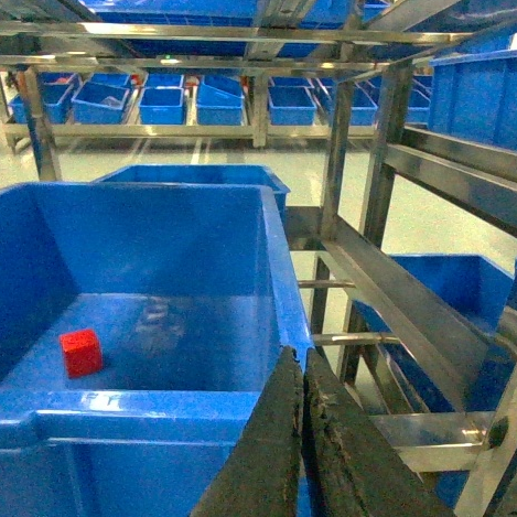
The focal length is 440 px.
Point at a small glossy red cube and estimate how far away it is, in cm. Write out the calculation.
Position in the image: (81, 345)
Edge pixels: (77, 331), (86, 374)
Apparent size = √((86 − 77)² + (374 − 331)²) = 44 px
Real size ≈ 4.8 cm
Depth = focal length × real size / apparent size = 440 × 4.8 / 44 = 48.0 cm
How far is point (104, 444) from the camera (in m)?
0.18
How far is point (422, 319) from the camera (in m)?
0.60
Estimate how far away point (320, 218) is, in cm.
107.6
